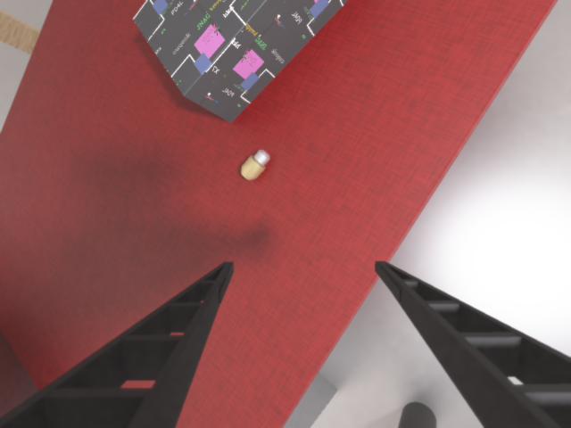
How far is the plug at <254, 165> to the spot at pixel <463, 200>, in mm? Measured in 3D, the distance from the plug at <254, 165> to the spot at pixel <463, 200> is 743 millimeters.
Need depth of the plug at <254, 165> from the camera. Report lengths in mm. In camera coordinates, the plug at <254, 165> has a depth of 378 millimeters.
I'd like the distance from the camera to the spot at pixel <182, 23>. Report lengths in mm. The spot at pixel <182, 23> has a depth from the camera of 356 millimeters.
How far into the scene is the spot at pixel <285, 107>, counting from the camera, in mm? Along the camera's viewing axis, the spot at pixel <285, 107> is 390 millimeters out.
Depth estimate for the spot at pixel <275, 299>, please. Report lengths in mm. The depth of the spot at pixel <275, 299> is 375 millimeters.
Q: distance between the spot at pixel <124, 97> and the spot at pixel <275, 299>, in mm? Straight-line distance, the spot at pixel <124, 97> to the spot at pixel <275, 299>: 394 millimeters.
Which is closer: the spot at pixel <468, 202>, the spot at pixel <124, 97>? Measured from the camera, the closer of the spot at pixel <468, 202> and the spot at pixel <124, 97> is the spot at pixel <124, 97>.
